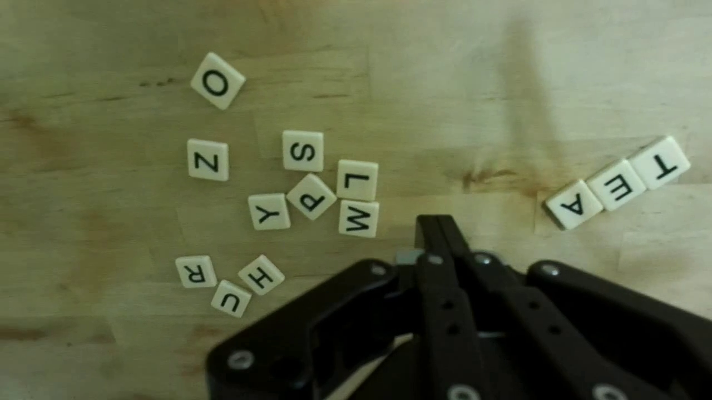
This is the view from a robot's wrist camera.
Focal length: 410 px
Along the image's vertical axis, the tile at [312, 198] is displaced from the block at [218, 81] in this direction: down.
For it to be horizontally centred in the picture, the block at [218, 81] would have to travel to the right.
